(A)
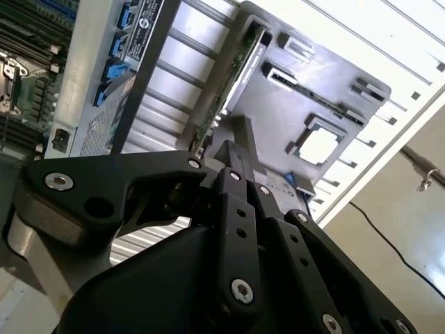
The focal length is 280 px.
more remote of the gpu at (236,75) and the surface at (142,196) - The gpu at (236,75).
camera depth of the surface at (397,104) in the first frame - 0.361 m.
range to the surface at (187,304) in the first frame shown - 0.061 m.
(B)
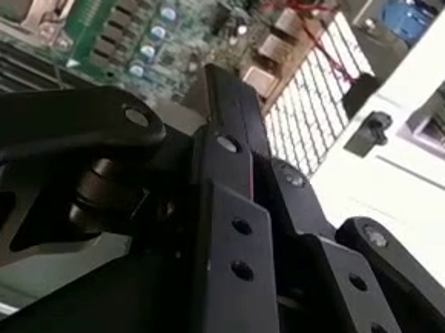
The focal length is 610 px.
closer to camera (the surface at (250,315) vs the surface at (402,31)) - The surface at (250,315).
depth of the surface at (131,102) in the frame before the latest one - 0.342 m.
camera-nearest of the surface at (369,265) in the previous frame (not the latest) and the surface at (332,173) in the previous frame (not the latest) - The surface at (332,173) in the previous frame (not the latest).
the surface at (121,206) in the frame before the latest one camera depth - 0.074 m.
